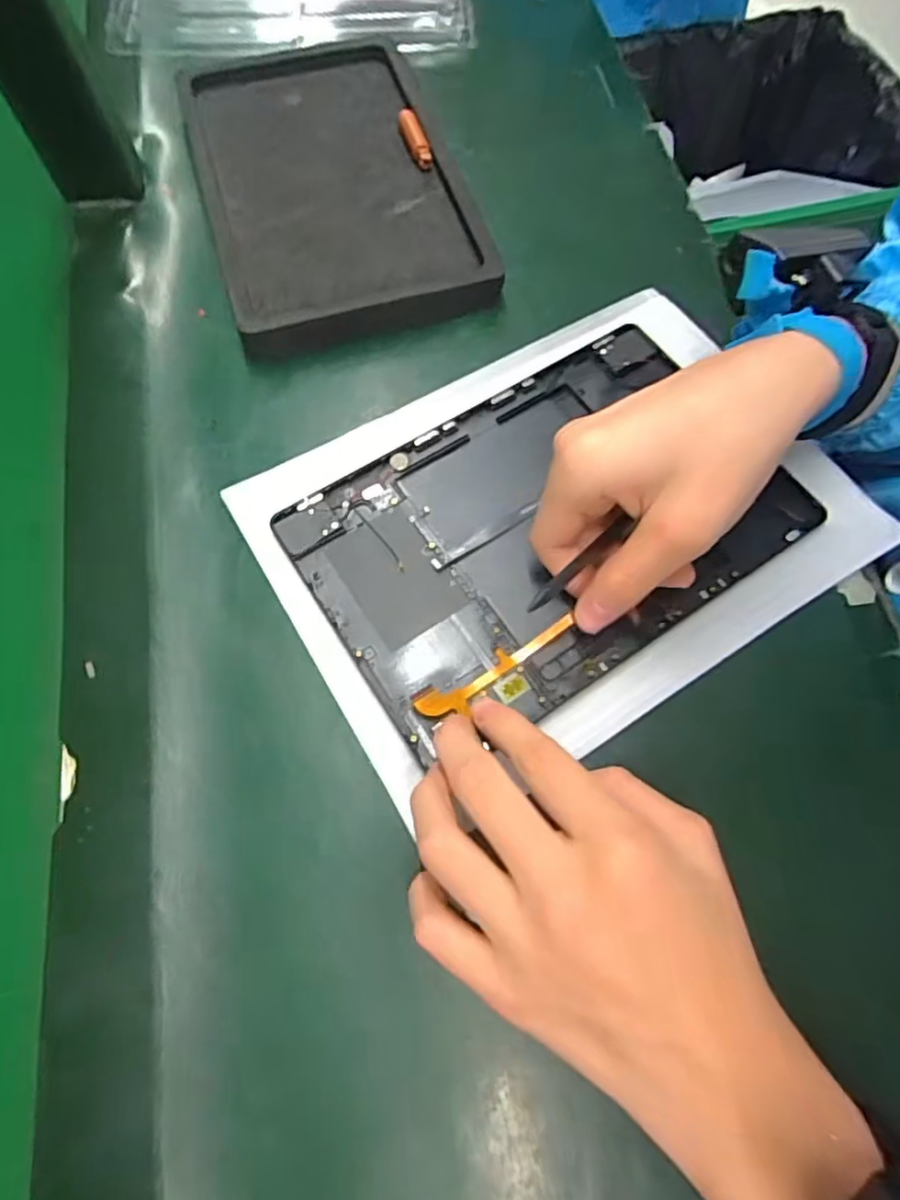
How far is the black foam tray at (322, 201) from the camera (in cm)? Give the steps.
Edge pixels: (306, 50), (378, 335)
Real size ≈ 19.1 cm
Size in pixels = √((378 − 306)² + (335 − 50)²) = 294 px
Focal length ≈ 650 px
Depth = focal length × real size ÷ size in pixels = 650 × 19.1 ÷ 294 = 42.2 cm
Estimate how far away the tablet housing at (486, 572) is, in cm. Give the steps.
Edge pixels: (396, 730), (789, 475)
Real size ≈ 23.6 cm
Size in pixels = √((789 − 396)² + (730 − 475)²) = 468 px
Depth = focal length × real size ÷ size in pixels = 650 × 23.6 ÷ 468 = 32.8 cm
